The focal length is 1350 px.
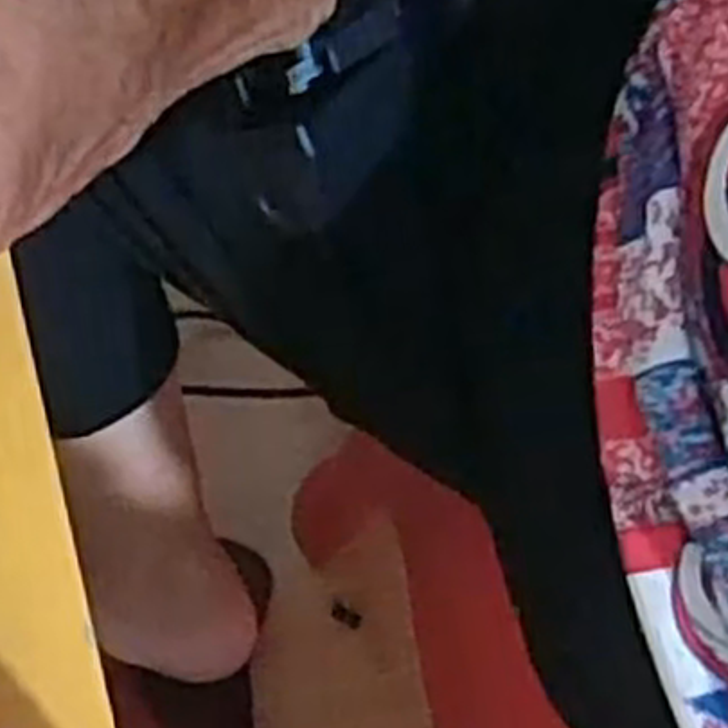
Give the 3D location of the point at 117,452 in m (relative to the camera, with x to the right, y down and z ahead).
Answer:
(-0.114, 0.041, 0.616)

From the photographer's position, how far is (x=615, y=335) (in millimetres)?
322

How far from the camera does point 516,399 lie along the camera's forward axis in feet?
1.43

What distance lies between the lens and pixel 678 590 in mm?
306

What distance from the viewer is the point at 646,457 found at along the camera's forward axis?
312 millimetres

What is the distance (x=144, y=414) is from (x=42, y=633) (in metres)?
0.35

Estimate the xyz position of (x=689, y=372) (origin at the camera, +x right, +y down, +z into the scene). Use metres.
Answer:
(0.069, 0.003, 0.300)

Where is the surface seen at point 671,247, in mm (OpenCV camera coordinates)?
(67, -25, 309)

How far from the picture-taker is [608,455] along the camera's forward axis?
316mm

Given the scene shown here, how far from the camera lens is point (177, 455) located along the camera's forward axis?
640 millimetres

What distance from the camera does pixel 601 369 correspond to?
0.32m

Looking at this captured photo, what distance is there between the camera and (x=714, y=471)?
0.965 feet

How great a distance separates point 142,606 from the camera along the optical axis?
2.230 ft
